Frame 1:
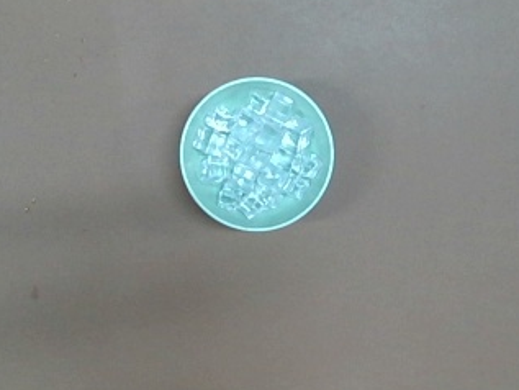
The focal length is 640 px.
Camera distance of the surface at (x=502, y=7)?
58.3 centimeters.
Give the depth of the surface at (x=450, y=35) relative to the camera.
58.7 centimeters.
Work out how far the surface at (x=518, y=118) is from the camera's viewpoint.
59.9 centimeters.
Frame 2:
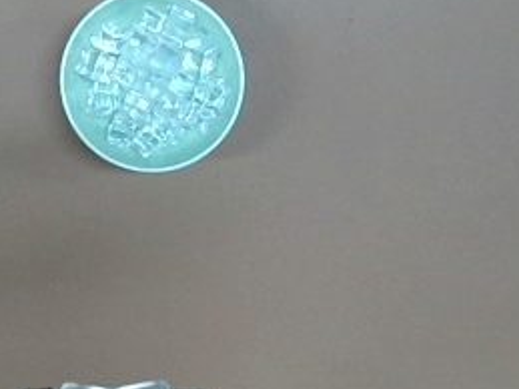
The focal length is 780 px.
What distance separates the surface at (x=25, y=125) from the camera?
60.2 centimeters.
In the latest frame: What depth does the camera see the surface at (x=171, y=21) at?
56.8 centimeters.
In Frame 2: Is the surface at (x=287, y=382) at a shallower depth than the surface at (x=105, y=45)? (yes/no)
No.
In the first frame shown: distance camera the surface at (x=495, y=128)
60.0 centimeters.
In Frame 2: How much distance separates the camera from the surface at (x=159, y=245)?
63.9 centimeters.
